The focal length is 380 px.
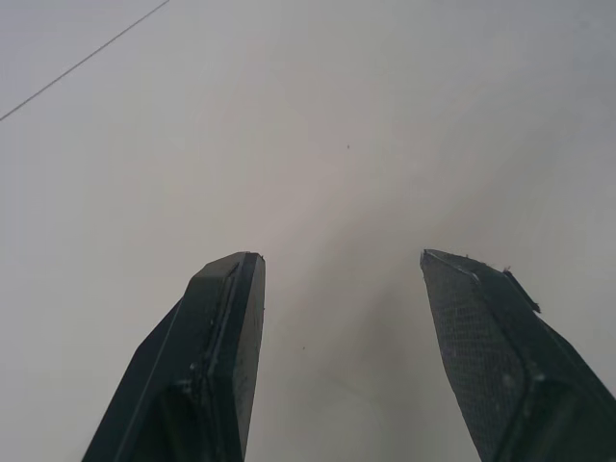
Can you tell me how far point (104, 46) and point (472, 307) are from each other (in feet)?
1.020

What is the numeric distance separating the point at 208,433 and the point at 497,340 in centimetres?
5.0

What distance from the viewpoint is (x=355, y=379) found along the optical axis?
0.108 m

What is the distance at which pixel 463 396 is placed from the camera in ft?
0.255

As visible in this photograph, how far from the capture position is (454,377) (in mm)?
82

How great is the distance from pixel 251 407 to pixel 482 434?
44mm

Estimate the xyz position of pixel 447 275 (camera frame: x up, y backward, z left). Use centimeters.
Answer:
(-1.0, -8.3, -3.0)

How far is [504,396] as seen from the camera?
2.40 inches

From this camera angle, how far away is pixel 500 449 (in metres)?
0.063

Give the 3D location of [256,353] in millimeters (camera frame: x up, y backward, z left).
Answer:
(-27, -83, 11)

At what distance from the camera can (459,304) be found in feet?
0.255

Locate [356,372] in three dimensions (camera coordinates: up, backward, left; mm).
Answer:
(-41, -109, -14)

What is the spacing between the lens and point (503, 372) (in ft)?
0.202

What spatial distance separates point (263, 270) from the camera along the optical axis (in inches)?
3.82

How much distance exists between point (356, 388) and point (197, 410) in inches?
2.39

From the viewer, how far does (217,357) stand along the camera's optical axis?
5.8 centimetres

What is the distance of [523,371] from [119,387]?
0.202ft
